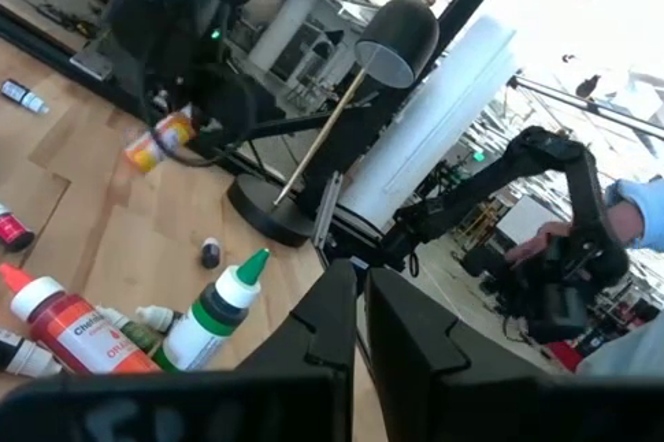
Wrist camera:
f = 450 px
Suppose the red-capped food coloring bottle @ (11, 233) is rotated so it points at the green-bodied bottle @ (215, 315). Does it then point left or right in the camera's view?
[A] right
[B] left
[A]
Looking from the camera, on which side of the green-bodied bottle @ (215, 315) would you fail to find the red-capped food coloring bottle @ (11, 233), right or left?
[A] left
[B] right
[B]
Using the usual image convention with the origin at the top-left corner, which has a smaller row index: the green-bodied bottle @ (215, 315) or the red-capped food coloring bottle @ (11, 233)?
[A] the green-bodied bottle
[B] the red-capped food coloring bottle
[B]
